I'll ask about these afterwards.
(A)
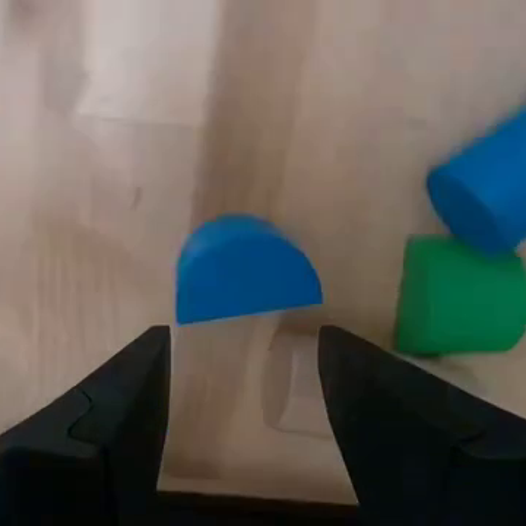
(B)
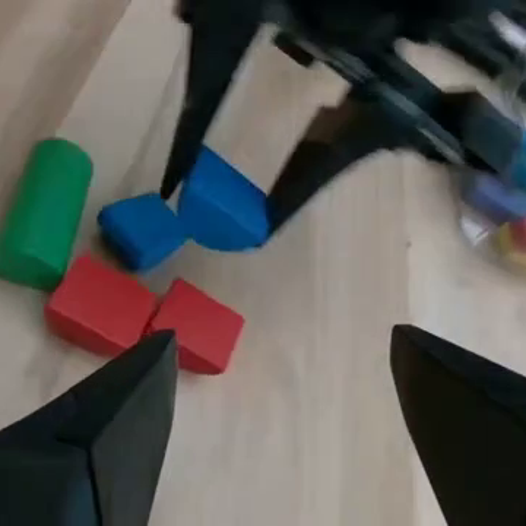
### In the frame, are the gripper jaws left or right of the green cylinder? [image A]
left

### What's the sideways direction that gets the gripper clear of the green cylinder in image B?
right

